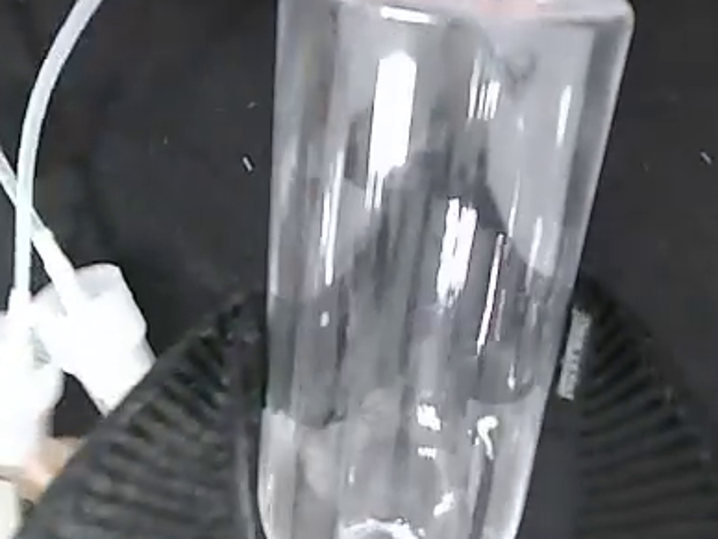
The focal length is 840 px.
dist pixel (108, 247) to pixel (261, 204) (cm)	4.2
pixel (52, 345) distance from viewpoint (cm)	22.8
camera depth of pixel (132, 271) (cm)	21.8
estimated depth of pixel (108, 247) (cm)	21.6
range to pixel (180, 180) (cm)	20.2
